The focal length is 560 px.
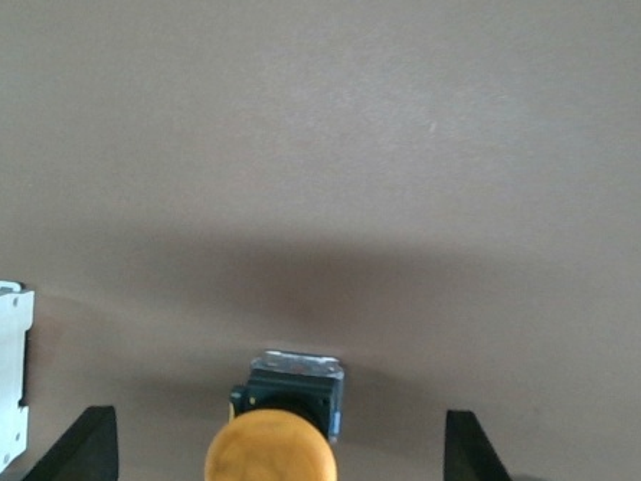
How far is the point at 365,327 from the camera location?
23.6 centimetres

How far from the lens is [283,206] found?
9.19 inches

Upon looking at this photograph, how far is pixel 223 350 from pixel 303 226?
63 millimetres

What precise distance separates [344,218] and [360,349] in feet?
0.183

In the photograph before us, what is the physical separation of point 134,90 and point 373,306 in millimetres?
136

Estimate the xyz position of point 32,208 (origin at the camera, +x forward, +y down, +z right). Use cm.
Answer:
(24.1, -1.4, -12.5)

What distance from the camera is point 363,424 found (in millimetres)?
240

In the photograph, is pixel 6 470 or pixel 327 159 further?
pixel 6 470

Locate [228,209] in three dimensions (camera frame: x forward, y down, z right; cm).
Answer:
(23.5, -1.3, -3.9)

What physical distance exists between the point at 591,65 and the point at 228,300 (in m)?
0.177

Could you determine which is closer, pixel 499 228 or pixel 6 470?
pixel 499 228

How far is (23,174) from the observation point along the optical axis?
240mm

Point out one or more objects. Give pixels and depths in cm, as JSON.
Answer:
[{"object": "yellow button", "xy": [271, 475], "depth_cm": 16.4}]

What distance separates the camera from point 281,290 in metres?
0.237

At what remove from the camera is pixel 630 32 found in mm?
217

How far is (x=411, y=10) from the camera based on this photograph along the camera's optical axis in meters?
0.222

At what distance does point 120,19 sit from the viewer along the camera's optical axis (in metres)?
0.231
